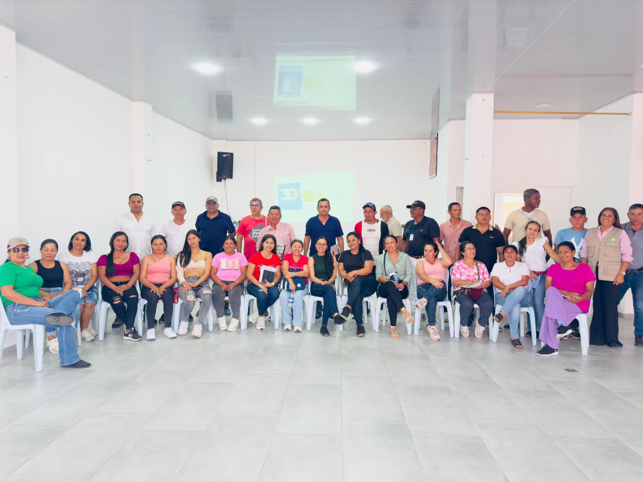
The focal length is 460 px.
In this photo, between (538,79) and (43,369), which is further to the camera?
(538,79)

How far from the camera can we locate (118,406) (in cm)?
276

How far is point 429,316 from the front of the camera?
4.55 metres

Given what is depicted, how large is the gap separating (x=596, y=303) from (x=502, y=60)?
2519 mm

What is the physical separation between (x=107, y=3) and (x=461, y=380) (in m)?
3.80

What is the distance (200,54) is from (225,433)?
3.60m

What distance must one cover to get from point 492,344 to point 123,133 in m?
5.14

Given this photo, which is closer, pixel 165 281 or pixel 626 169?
pixel 165 281

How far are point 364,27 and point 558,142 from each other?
478 centimetres

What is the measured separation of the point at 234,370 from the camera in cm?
343

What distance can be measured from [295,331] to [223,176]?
5.58 m

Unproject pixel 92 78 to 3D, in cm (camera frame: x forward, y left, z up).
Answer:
(522, 263, 187)

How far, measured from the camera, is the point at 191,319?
5.20m

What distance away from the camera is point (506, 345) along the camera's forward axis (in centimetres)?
426

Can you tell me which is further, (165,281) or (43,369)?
(165,281)

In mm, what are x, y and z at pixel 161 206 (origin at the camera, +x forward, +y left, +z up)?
(7215, 2530, 551)

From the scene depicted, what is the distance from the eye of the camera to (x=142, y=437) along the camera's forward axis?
2377 mm

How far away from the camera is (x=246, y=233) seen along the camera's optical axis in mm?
5500

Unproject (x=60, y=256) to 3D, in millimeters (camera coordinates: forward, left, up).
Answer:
(4211, 2409, -143)

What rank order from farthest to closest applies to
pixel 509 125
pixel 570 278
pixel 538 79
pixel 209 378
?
pixel 509 125
pixel 538 79
pixel 570 278
pixel 209 378

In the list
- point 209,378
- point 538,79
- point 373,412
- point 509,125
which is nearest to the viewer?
point 373,412

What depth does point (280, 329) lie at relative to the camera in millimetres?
4793

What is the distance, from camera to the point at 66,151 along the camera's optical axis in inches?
189
